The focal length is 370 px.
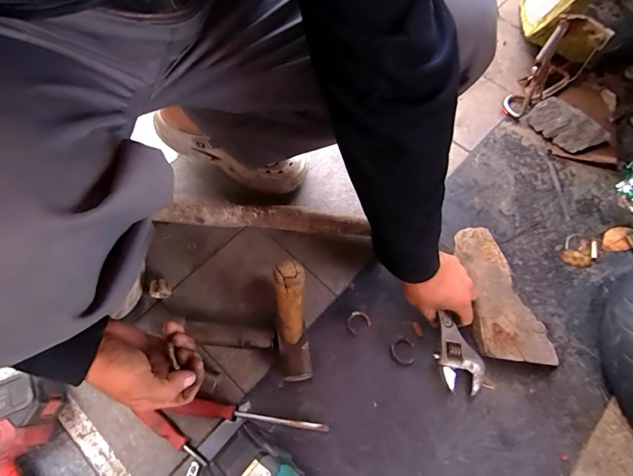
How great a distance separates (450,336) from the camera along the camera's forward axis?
546 mm

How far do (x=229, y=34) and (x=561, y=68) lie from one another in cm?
79.7

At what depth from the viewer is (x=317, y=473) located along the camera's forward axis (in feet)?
1.66

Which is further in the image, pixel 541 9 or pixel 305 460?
pixel 541 9

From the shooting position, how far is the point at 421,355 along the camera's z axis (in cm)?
57.3

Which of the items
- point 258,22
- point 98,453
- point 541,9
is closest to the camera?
point 258,22

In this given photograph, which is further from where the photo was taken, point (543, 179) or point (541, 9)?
point (541, 9)

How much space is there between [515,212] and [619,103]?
0.40m

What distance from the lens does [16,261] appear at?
0.16 m

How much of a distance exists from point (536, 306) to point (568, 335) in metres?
0.06

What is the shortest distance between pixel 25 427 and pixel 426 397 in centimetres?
52.5

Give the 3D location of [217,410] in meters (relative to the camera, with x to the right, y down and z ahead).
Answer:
(-0.139, 0.241, 0.523)

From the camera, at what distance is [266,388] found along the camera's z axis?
0.55 metres

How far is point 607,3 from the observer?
569 millimetres

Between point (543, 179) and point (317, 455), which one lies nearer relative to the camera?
point (317, 455)

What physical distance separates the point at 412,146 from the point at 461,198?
0.42 metres

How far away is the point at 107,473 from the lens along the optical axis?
0.50m

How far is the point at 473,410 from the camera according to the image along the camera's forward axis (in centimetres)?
54.6

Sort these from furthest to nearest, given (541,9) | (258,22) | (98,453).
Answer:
1. (541,9)
2. (98,453)
3. (258,22)

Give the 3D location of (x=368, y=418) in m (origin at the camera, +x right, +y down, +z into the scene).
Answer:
(0.074, 0.258, 0.533)

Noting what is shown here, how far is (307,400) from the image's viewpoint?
1.787ft

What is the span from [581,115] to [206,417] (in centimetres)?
86.8

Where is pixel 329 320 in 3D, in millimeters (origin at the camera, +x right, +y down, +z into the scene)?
(22, 132, 599)
